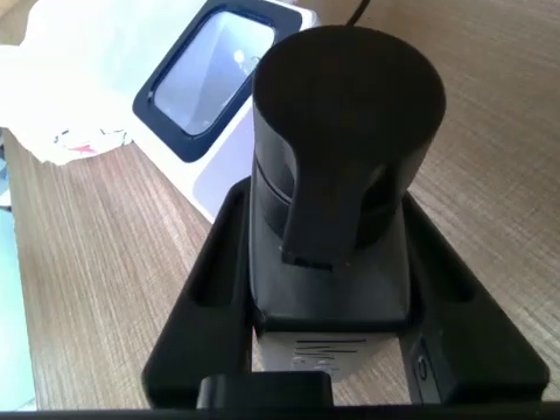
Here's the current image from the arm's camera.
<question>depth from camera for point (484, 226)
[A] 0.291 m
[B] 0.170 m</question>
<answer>B</answer>
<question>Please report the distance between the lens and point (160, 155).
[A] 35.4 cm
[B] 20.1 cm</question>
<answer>B</answer>
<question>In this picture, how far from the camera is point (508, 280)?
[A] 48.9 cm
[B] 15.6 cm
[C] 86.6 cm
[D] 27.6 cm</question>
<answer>B</answer>
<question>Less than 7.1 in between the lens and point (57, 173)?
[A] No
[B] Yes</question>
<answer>A</answer>
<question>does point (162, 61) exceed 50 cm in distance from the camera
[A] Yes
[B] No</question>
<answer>B</answer>
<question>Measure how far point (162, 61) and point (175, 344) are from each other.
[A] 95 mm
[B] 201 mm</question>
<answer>B</answer>
